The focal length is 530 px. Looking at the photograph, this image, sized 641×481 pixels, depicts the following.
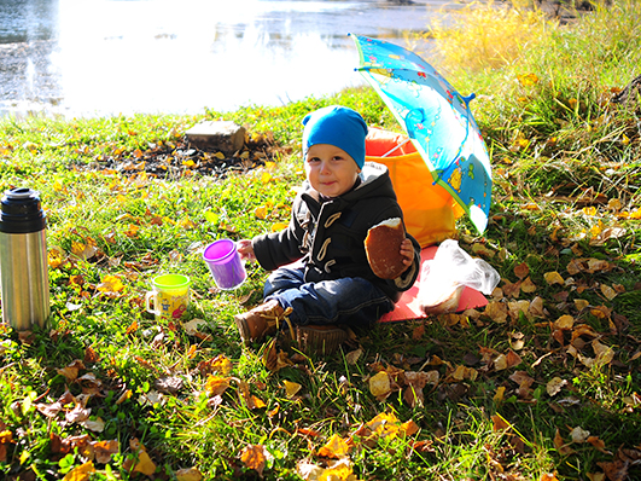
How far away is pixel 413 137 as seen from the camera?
131 inches

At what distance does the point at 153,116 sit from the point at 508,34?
5.13 m

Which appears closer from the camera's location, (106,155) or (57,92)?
(106,155)

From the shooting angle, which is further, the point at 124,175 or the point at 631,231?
the point at 124,175

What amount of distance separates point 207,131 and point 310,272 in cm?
330

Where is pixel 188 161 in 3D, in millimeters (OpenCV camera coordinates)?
(-1361, -816, 5417)

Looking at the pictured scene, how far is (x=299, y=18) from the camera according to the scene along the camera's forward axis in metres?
21.5

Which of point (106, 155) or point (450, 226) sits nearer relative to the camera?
point (450, 226)

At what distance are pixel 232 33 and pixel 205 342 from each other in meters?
16.6

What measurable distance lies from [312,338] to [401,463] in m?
0.77

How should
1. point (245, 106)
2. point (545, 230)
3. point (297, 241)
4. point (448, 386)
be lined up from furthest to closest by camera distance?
point (245, 106) → point (545, 230) → point (297, 241) → point (448, 386)

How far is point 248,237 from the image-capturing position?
3.88 meters

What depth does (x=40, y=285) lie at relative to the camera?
2.60m

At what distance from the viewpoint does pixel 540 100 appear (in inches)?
192

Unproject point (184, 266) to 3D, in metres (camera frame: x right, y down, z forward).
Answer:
(-0.90, 0.17, 3.47)

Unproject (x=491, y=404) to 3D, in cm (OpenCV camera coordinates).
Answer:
(77, 74, 248)

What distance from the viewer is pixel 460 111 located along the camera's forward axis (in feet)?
11.7

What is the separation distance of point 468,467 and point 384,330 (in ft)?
3.12

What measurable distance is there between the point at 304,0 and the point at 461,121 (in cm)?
3300

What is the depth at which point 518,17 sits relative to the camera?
8.11 metres

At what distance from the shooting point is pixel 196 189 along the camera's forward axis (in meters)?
4.63

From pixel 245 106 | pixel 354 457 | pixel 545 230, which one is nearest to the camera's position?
pixel 354 457

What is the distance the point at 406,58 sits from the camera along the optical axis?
4.01 m
